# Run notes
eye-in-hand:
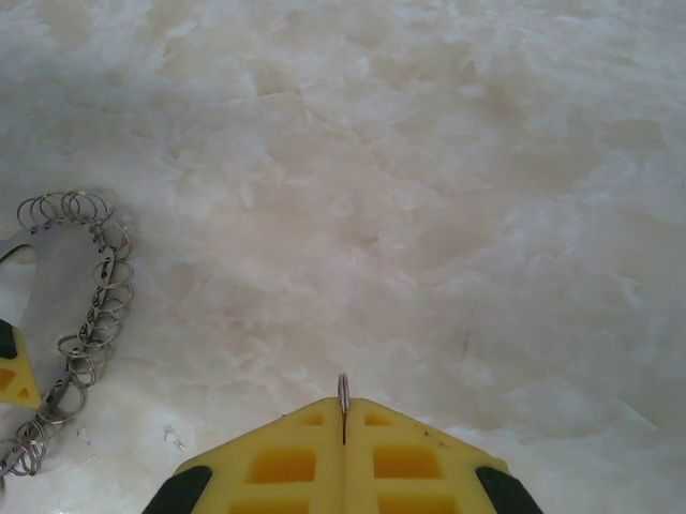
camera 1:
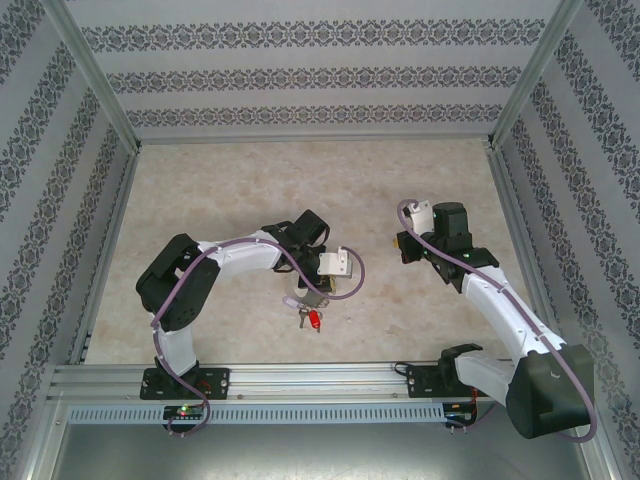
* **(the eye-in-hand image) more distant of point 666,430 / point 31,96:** Point 31,96.
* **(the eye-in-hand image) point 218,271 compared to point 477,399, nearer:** Point 477,399.
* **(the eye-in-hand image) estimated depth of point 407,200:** 26 centimetres.
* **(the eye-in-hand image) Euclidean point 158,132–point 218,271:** 12 centimetres.
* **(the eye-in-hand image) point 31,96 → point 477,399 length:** 40 centimetres.
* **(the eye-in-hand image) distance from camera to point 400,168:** 27 centimetres.
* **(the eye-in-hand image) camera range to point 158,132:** 31 centimetres.
